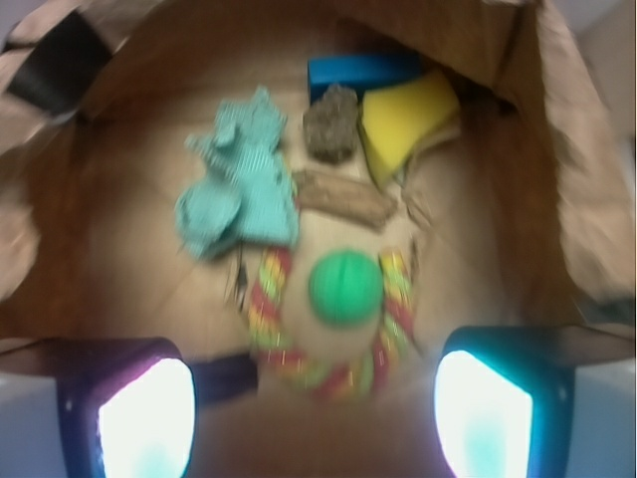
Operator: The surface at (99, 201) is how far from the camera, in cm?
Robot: 19.2 cm, roughly.
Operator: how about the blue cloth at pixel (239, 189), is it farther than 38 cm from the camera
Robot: No.
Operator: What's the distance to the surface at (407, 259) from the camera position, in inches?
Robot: It's roughly 7.6 in from the lens.
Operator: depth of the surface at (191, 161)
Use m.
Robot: About 0.197 m.
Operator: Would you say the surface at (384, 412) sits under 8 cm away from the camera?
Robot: No.
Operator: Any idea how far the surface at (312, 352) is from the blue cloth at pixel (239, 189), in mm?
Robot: It's about 101 mm.
